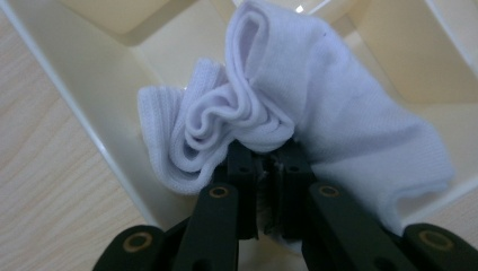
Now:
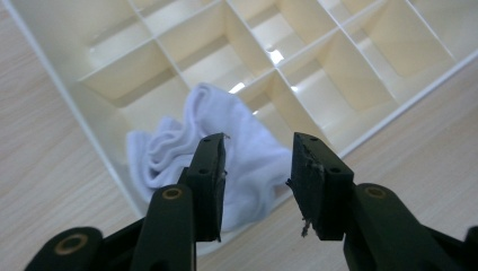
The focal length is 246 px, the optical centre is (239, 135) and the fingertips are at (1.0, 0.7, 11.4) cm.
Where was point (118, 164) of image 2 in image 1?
[128, 139]
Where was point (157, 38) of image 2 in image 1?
out of view
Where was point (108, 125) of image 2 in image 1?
[116, 77]
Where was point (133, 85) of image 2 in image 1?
[149, 11]
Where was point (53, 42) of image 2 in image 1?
out of view
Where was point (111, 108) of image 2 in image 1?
[117, 49]
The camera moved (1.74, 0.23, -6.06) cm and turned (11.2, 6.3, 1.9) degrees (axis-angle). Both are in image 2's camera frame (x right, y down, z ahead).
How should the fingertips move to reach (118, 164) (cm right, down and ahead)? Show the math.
Match in image 1: (128, 139)
Lens distortion: small
Without the rotation = (128, 139) rotated by (-11.2, -6.3, -1.9) degrees = (91, 194)
Disparity in y = 194 - 164 = 30 px
Pixels from centre = 194 - 135 = 59 px
Depth = (focal length * move down - pixels from centre * move ahead) / disparity = (246 * 0.23 - 59 * (-6.06)) / 30 = (56.58 - (-357.54)) / 30 = 414.12 / 30 = 13.8 cm
Right of the camera = (x - centre x) * depth / focal length = (118 - 239) * 13.8 / 246 = -6.8 cm
Down from the camera = (y - centre y) * depth / focal length = (164 - 135) * 13.8 / 246 = 1.6 cm
Offset = (right, down, depth) - fingertips = (-6.8, 1.6, 13.8) - (1.0, 0.7, 11.4) = (-7.8, 0.9, 2.4) cm
Between the fingers? no
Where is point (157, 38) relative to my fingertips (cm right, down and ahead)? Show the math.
Match in image 1: out of view, so can't triangulate
Estimated depth ~ 16.8 cm
Right of the camera = (x - centre x) * depth / focal length = (157 - 239) * 16.8 / 246 = -5.6 cm
Down from the camera = (y - centre y) * depth / focal length = (38 - 135) * 16.8 / 246 = -6.6 cm
Offset = (right, down, depth) - fingertips = (-5.6, -6.6, 16.8) - (1.0, 0.7, 11.4) = (-6.6, -7.3, 5.4) cm
Between the fingers? no
